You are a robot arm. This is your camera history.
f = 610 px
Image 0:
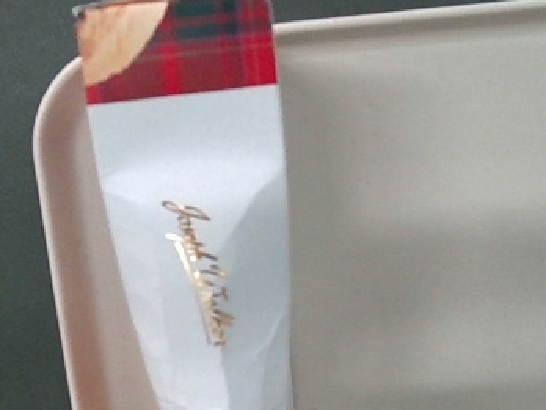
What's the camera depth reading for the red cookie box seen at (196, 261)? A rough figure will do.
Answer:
Approx. 5 inches
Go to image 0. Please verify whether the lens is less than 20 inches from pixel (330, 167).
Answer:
Yes
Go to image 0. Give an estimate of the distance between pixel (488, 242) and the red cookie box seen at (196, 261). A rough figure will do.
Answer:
Approx. 5 inches
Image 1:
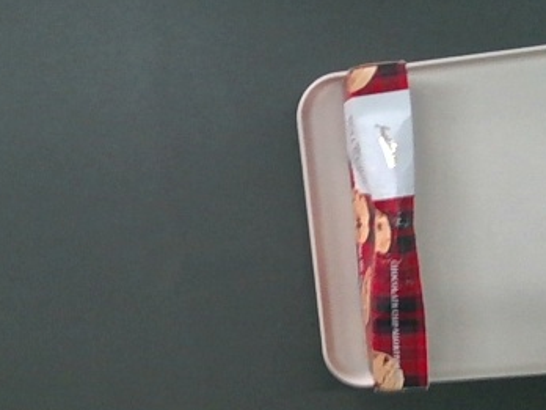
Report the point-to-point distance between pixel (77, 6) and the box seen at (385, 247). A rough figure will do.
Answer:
Approx. 12 inches
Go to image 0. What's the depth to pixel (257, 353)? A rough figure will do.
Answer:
Approx. 5 inches
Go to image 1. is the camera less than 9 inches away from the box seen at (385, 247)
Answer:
No
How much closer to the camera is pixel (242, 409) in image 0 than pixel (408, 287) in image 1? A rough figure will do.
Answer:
11 inches
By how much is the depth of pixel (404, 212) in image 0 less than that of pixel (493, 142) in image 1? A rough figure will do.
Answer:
11 inches
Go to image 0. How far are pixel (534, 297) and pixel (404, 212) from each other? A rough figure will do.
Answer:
Approx. 2 inches
